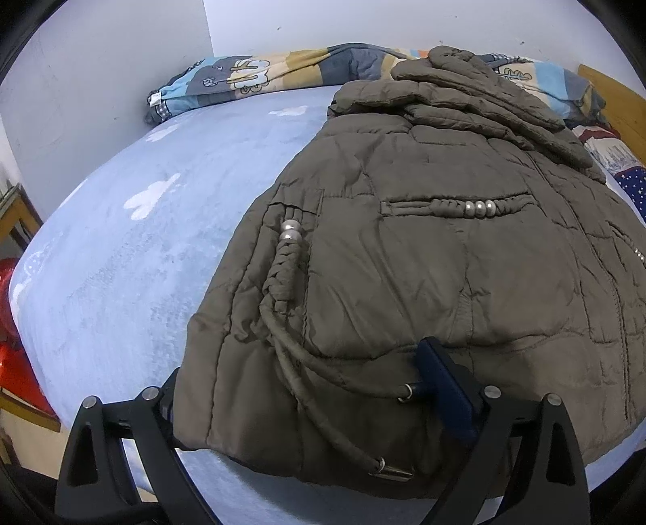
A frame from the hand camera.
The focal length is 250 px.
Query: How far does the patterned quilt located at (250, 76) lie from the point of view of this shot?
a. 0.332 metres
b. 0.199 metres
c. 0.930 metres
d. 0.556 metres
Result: d
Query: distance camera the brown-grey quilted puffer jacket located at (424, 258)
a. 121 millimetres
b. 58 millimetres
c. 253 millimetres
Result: a
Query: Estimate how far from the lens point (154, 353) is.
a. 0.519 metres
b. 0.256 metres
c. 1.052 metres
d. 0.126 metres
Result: d
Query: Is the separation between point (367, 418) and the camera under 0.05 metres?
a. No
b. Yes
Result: a
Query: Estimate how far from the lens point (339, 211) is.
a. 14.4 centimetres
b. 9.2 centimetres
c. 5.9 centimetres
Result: a
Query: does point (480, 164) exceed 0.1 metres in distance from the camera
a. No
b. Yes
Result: b
